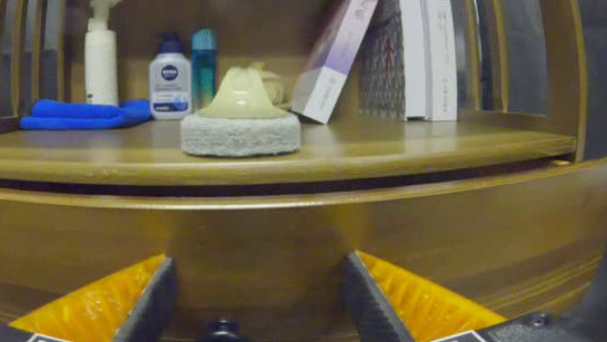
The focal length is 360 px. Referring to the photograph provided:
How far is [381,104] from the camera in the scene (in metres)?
0.464

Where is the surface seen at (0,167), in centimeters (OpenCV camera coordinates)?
(-17.3, 0.6, 15.2)

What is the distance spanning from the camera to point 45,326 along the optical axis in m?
0.080

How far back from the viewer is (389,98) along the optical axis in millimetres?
437

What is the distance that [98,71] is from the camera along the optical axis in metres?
0.393

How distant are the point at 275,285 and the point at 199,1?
482 mm

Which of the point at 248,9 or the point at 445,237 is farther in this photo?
the point at 248,9

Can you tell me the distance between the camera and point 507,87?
31.5cm

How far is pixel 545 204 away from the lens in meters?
0.186

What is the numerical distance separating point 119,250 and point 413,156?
16.5 centimetres

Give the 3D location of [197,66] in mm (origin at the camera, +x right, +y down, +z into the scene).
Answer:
(-145, -164, 458)

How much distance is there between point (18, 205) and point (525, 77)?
98.1 centimetres

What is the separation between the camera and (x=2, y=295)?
0.457ft

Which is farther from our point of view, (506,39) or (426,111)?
(426,111)

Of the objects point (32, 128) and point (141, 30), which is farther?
point (141, 30)

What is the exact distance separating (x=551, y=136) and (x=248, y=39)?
432mm

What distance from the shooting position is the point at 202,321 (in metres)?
0.161
